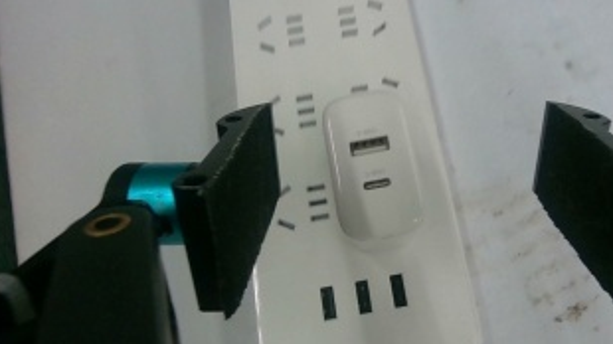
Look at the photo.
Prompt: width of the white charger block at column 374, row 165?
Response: 3.5 centimetres

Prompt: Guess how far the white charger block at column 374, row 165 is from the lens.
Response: 18.2 centimetres

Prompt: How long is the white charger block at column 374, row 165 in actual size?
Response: 6.5 centimetres

